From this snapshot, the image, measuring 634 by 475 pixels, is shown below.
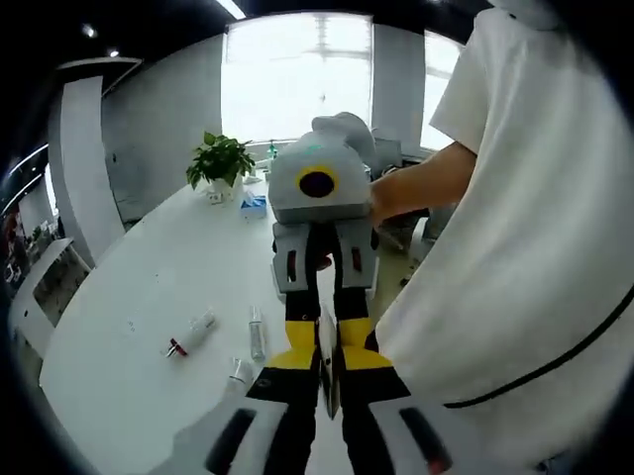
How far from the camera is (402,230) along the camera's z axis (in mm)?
1865

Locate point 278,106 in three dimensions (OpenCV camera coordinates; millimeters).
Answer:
(-522, -1590, 1864)

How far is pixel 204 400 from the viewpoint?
26.3cm

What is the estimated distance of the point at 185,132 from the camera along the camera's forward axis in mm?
1812

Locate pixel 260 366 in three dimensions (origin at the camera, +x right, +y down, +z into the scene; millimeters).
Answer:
(-125, 219, 338)

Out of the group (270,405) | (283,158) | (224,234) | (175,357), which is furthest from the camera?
(224,234)

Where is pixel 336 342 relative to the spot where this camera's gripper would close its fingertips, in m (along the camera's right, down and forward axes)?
(0.009, 0.009, 0.001)

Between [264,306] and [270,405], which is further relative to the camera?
[264,306]

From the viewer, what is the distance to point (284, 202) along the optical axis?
14.9cm

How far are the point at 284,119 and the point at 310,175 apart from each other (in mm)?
2355

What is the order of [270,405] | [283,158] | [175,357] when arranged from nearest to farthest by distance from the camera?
[270,405] → [283,158] → [175,357]

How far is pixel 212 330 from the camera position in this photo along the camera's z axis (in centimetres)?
39.4

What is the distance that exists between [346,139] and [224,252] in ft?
1.981

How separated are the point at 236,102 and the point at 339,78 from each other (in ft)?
3.866

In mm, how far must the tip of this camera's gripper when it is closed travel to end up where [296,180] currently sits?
99

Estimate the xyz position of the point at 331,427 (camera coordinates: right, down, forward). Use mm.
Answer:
(8, 286, 251)

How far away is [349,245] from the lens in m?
0.161

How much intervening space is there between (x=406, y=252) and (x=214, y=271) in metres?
1.739

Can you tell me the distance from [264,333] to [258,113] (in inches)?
92.69

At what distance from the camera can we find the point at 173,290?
477 millimetres

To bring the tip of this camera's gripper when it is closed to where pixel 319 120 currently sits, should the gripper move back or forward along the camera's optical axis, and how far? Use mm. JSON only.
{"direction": "forward", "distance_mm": 20}

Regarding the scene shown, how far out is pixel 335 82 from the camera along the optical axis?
1737 millimetres

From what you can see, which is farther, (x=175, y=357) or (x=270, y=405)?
(x=175, y=357)

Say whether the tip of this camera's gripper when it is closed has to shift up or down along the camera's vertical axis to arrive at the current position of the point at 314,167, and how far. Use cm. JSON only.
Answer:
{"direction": "up", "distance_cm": 10.3}

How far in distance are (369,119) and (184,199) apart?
197.8 centimetres

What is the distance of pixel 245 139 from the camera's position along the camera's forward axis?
2.044 metres
